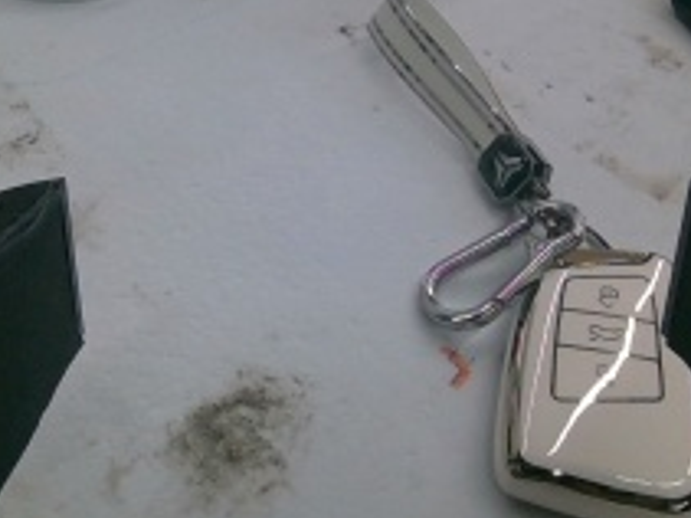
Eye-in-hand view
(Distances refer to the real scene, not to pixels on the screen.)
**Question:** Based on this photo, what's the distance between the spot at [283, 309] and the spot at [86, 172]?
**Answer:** approx. 74 mm

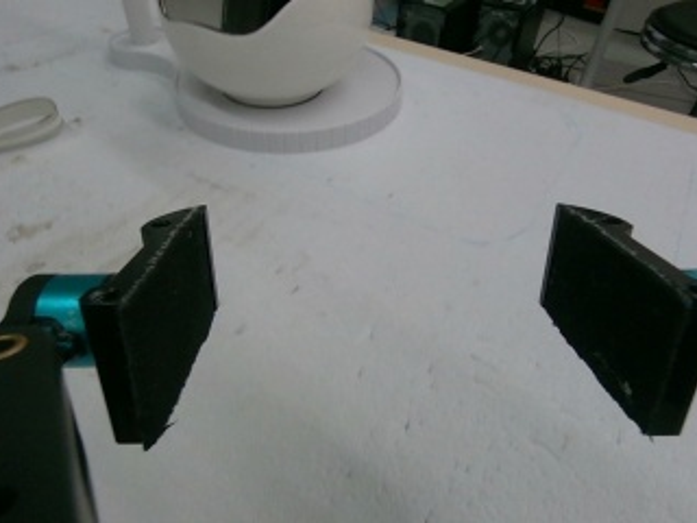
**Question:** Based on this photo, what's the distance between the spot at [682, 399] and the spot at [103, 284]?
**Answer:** approx. 98 mm

